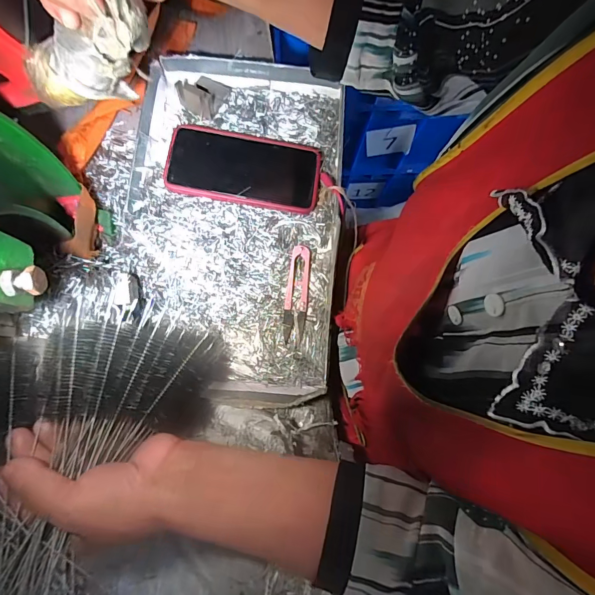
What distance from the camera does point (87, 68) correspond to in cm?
26.6

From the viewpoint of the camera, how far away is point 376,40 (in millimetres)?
290

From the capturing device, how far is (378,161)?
2.869ft

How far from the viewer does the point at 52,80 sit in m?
0.279

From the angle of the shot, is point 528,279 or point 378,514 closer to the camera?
point 528,279

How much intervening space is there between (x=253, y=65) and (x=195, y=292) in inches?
10.29

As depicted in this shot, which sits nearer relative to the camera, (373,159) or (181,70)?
(181,70)

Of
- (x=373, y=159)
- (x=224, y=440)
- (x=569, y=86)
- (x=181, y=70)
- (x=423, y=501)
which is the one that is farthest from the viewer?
(x=373, y=159)

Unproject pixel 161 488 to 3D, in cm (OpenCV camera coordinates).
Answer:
(-8.5, 11.9, 23.3)

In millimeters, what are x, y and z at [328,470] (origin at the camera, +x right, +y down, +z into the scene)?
(23, 128, 277)

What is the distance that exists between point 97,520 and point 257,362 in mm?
187

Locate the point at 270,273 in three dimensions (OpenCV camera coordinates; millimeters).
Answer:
(-29, -26, 396)

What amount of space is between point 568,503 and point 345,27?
32.1 centimetres

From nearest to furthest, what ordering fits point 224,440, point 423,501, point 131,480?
point 131,480 → point 423,501 → point 224,440

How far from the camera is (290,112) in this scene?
434 millimetres

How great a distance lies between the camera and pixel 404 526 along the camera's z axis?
24.3cm

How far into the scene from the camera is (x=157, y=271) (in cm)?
36.9

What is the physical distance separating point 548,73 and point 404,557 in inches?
11.32

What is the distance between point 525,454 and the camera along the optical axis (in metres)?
0.181

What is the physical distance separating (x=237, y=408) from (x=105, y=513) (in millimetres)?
142

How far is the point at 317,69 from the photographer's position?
33.3 centimetres

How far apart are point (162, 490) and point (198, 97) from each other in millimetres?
379

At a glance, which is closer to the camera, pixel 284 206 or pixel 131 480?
pixel 131 480
